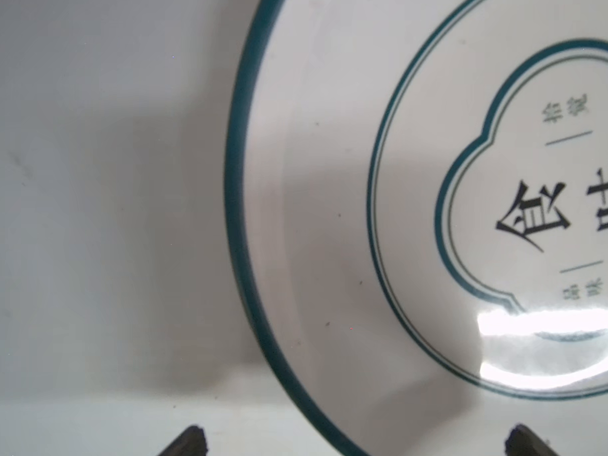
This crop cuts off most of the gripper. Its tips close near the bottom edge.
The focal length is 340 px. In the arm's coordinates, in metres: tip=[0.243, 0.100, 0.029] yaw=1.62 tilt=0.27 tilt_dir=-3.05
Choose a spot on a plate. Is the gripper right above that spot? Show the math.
Plate: at (531, 165)
Where the gripper would land: (351, 433)
Error right in the picture ≈ 0.051 m
Error up in the picture ≈ 0.071 m
Picture right, in the arm's axes = (cos(yaw), sin(yaw)) = (cos(1.62), sin(1.62)) = (-0.049, 0.999)
Picture up, in the arm's axes = (-sin(yaw), cos(yaw)) = (-0.999, -0.049)
Move = error right × picture right + error up × picture up = 0.051 × (-0.049, 0.999) + 0.071 × (-0.999, -0.049) = (-0.073, 0.047) m
New position = tip + move = (0.243, 0.100) + (-0.073, 0.047) = (0.170, 0.147) m
Distance to move = √((-0.073)² + 0.047²) = 0.087 m
Lined up (within 0.02 m)? 0.087 ≥ 0.02, so no
